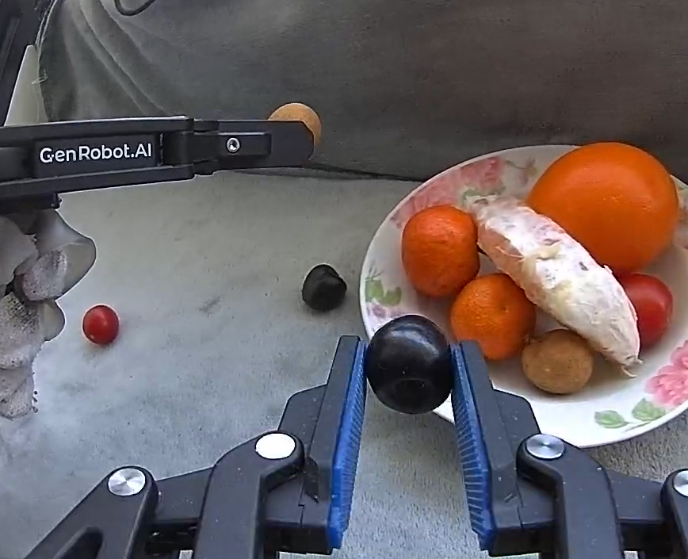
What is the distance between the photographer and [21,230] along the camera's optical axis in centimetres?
14.1

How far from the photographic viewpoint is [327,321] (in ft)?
0.838

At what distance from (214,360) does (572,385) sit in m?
0.180

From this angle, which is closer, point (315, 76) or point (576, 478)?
point (576, 478)

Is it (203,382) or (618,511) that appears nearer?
(618,511)

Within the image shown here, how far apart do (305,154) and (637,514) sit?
0.547 feet

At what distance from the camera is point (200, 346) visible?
10.55 inches

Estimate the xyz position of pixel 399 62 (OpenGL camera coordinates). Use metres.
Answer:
(0.029, 0.120, -0.251)

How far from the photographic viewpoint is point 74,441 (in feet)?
0.786

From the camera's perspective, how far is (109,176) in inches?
4.52

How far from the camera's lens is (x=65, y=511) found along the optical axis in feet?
0.679

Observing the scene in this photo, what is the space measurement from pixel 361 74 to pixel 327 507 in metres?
0.249

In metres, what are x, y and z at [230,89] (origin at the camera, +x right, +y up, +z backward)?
(-0.084, 0.133, -0.324)

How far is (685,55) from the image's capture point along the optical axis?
17.7 cm

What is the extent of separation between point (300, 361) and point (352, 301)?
4.4 cm

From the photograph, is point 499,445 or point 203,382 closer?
point 499,445

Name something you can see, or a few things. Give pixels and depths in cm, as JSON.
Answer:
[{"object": "dark fruit", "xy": [322, 289], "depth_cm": 25.3}, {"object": "plum", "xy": [408, 373], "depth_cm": 10.9}]

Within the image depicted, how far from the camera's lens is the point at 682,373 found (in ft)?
0.493
